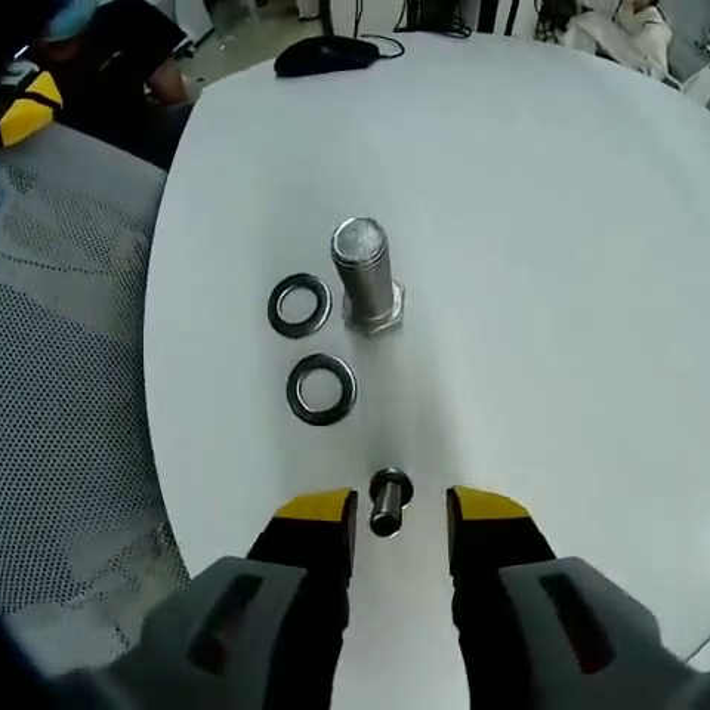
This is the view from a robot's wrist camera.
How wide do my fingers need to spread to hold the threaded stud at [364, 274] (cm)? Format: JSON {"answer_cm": 1.8}
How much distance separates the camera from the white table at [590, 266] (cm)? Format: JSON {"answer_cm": 16.3}
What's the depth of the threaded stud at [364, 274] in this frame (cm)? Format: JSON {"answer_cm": 10.1}
